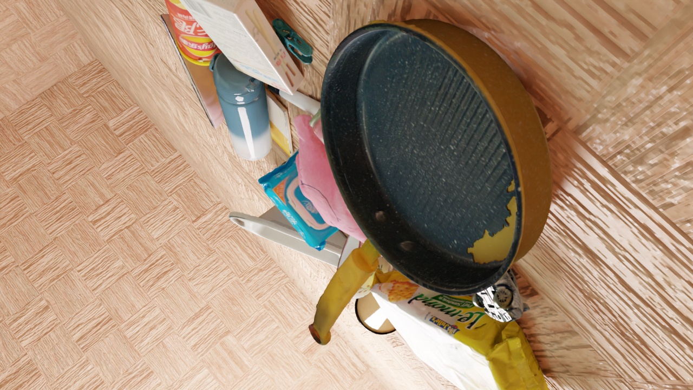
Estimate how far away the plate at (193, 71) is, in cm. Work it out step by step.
Opposite edges: (165, 14), (219, 126)
Physical span parallel to the image plane ≈ 20.3 cm
Span in pixels = sqrt((219 - 165)^2 + (126 - 14)^2) = 124 px
Focal length ≈ 500 px
Depth = focal length * physical span / span in pixels = 500 * 20.3 / 124 = 81.9 cm
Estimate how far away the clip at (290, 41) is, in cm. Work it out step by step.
Opposite edges: (272, 22), (312, 60)
Physical span parallel to the image plane ≈ 5.6 cm
Span in pixels = sqrt((312 - 272)^2 + (60 - 22)^2) = 55 px
Depth = focal length * physical span / span in pixels = 500 * 5.6 / 55 = 50.9 cm
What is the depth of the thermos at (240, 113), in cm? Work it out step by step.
Opposite edges: (223, 53), (253, 160)
Physical span parallel to the image plane ≈ 15.6 cm
Span in pixels = sqrt((253 - 223)^2 + (160 - 53)^2) = 111 px
Depth = focal length * physical span / span in pixels = 500 * 15.6 / 111 = 70.3 cm
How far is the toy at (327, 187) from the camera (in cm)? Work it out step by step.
Opposite edges: (302, 114), (352, 237)
Physical span parallel to the image plane ≈ 16.5 cm
Span in pixels = sqrt((352 - 302)^2 + (237 - 114)^2) = 133 px
Depth = focal length * physical span / span in pixels = 500 * 16.5 / 133 = 62.0 cm
